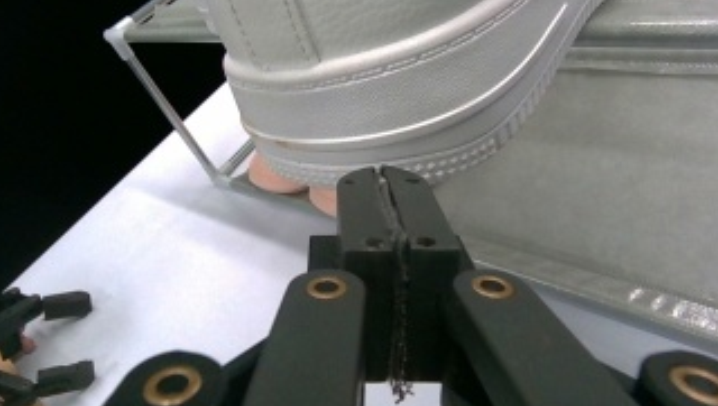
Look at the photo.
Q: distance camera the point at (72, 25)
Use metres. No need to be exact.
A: 1.08 m.
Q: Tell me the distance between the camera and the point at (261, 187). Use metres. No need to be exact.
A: 0.47 m.
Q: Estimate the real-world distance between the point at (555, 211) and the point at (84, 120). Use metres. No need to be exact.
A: 1.17 m.
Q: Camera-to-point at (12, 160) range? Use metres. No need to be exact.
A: 1.07 m.
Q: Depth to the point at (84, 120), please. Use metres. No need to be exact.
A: 1.16 m.
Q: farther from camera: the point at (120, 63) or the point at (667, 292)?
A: The point at (120, 63).
